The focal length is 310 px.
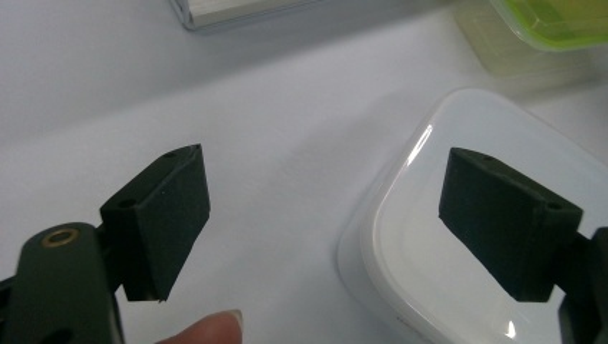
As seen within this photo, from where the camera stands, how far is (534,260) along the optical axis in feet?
0.244

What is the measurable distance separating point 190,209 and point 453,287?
0.530ft

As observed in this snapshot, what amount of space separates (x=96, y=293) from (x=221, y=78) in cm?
17.8

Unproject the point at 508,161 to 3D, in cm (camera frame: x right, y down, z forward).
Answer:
(15.1, -0.7, 22.7)

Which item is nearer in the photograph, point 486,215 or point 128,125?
point 486,215

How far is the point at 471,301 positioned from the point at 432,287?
2.5 cm

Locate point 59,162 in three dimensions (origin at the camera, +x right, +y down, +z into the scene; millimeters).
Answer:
(-132, -5, 167)

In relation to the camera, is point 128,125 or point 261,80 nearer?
point 128,125

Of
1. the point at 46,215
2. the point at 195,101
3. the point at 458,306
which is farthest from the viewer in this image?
the point at 195,101

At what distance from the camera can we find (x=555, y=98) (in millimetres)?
263

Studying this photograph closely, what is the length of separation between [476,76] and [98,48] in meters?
0.284

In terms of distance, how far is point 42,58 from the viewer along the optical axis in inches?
7.50

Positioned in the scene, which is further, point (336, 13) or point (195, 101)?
point (336, 13)

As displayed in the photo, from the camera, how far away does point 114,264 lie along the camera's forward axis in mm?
72

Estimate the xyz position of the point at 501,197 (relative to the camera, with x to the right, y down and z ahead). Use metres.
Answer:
(0.053, 0.007, 0.082)

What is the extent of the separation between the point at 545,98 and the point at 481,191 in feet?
0.795

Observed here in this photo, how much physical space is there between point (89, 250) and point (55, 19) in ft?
0.718

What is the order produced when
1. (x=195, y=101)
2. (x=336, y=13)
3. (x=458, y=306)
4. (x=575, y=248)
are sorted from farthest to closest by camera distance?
(x=336, y=13)
(x=195, y=101)
(x=458, y=306)
(x=575, y=248)

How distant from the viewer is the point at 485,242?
0.087 meters

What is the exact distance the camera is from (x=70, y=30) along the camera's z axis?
7.97 inches

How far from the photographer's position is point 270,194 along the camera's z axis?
0.600 ft

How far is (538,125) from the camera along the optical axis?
0.809 feet

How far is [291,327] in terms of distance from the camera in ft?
0.514
